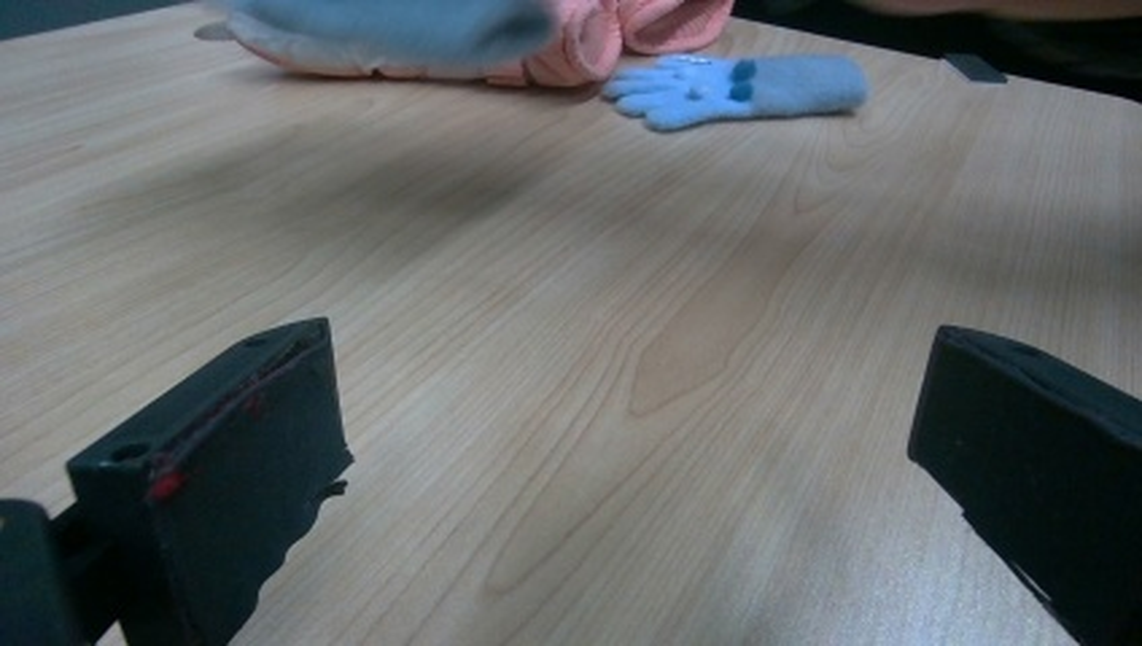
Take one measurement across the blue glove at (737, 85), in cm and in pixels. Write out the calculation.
Actual size ≈ 13.0 cm
Edge pixels: (615, 99), (859, 72)
Size in pixels = √((859 − 615)² + (99 − 72)²) = 245 px
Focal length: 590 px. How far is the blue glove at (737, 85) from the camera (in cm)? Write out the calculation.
Distance from the camera = focal length × actual size ÷ size in pixels = 590 × 13.0 ÷ 245 = 31.3 cm
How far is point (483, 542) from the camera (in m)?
0.130
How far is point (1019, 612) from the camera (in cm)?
12.1
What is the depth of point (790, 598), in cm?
12.2
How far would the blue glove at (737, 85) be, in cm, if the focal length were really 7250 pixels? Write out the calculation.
Distance from the camera = focal length × actual size ÷ size in pixels = 7250 × 13.0 ÷ 245 = 384.7 cm
